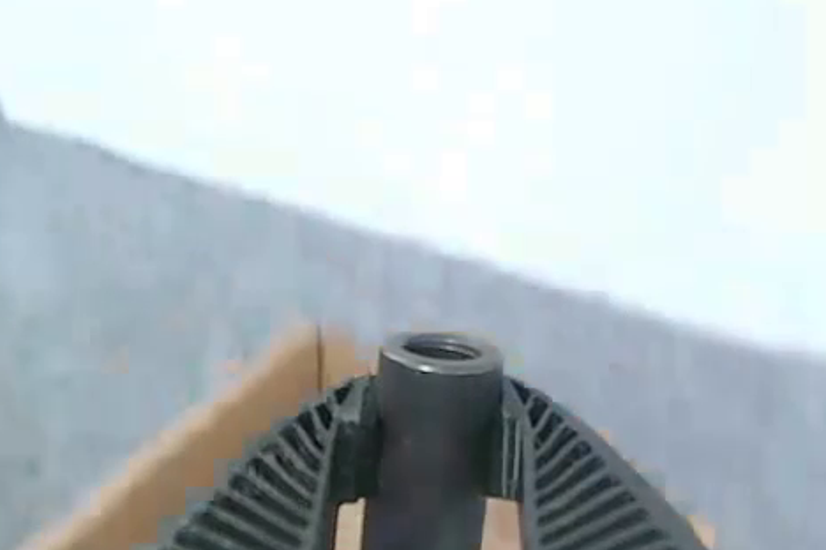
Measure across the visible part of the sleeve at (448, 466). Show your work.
Actual size: about 1.8 cm
Edges: (378, 460), (495, 471)
Apparent size = sqrt((495 - 378)^2 + (471 - 460)^2) = 118 px
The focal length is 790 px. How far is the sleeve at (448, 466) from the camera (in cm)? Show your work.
Distance = focal length * actual size / apparent size = 790 * 1.8 / 118 = 12.1 cm
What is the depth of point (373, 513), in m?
0.12
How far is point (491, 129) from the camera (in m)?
0.38
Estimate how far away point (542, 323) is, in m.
0.37
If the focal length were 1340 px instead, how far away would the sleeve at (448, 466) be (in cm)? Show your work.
Distance = focal length * actual size / apparent size = 1340 * 1.8 / 118 = 20.4 cm
